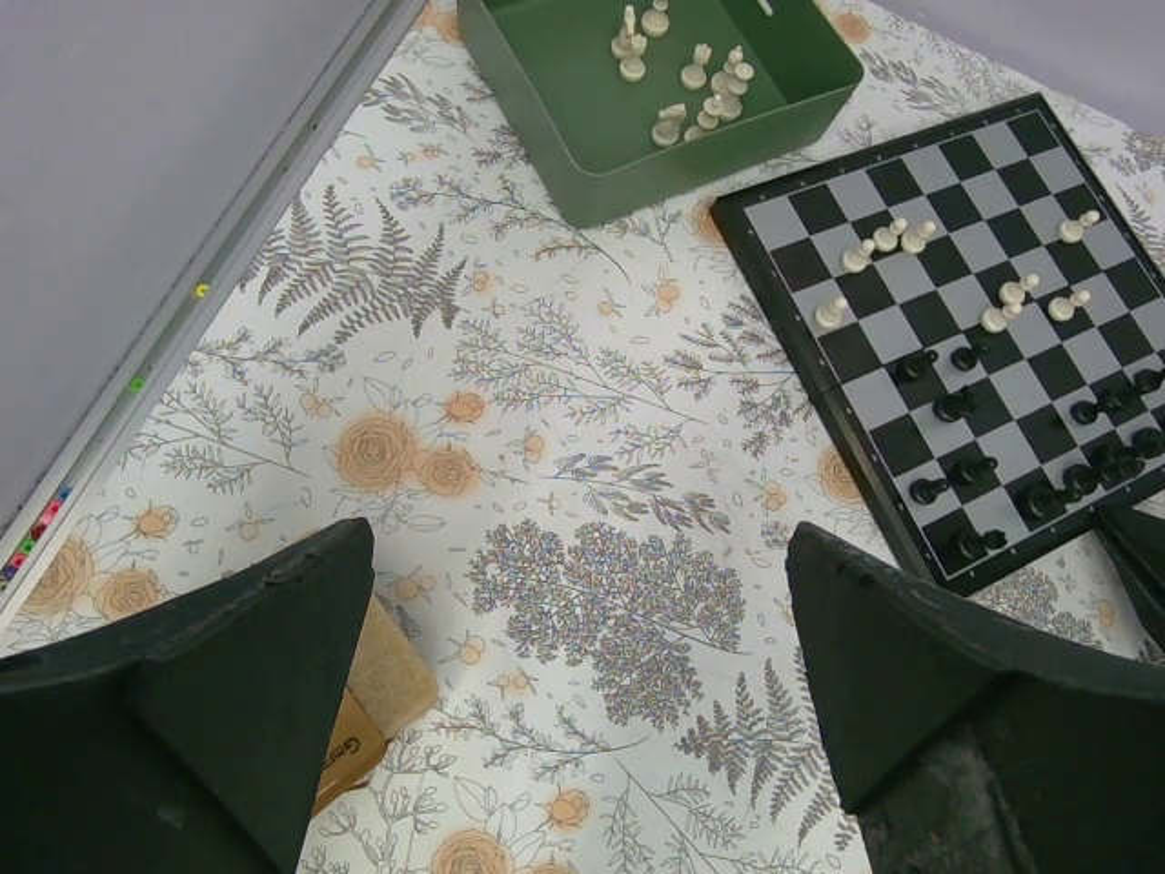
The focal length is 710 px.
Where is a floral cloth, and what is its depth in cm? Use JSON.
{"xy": [565, 417], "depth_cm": 41.7}
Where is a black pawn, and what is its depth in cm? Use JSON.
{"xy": [960, 401], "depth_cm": 42.8}
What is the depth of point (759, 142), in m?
0.448
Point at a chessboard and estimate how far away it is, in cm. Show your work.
Position in the image: (996, 177)
Opposite edges: (882, 145), (1088, 528)
Size in the image = √((1088 − 882)² + (528 − 145)²) = 435 px
True size ≈ 28.1 cm
Distance = focal length × true size / size in the image = 710 × 28.1 / 435 = 45.9 cm
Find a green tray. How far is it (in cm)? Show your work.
Position in the image: (579, 122)
Opposite edges: (505, 113), (836, 113)
Size in the image = 836 − 505 = 331 px
True size ≈ 21.2 cm
Distance = focal length × true size / size in the image = 710 × 21.2 / 331 = 45.5 cm
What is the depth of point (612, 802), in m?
0.365
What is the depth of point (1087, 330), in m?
0.465
